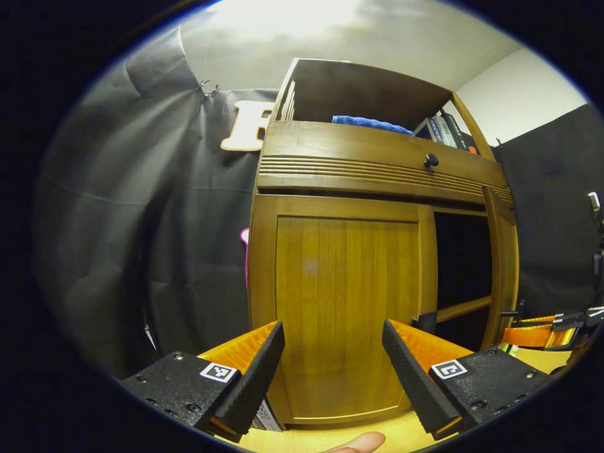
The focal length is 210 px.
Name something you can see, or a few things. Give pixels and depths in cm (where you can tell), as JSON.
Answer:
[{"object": "cabinet", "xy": [370, 182], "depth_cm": 26.1}, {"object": "light table", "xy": [398, 434]}, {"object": "drawer knob", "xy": [431, 160], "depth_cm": 25.5}, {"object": "blue cloth", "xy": [370, 123], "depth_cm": 31.7}]

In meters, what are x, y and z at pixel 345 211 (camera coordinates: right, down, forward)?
(0.056, -0.023, 0.253)

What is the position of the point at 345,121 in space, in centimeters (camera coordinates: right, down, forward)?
(7.2, -22.1, 32.0)

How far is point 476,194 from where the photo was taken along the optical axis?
0.26 meters

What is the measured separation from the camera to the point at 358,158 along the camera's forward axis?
0.27m

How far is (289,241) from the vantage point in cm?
24.5

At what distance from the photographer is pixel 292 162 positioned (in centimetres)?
26.7

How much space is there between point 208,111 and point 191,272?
2.377 feet

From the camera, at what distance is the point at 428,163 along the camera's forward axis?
0.26 metres

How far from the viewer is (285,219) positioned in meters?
0.25

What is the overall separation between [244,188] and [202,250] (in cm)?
26.3

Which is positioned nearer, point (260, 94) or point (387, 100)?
point (387, 100)

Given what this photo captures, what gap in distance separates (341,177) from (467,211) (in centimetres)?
24.0

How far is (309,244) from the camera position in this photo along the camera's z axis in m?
0.24

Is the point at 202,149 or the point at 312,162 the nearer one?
the point at 312,162

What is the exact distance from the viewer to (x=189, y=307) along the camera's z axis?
1.744 feet

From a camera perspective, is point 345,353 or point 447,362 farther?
point 345,353

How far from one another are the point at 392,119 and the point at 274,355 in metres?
0.82
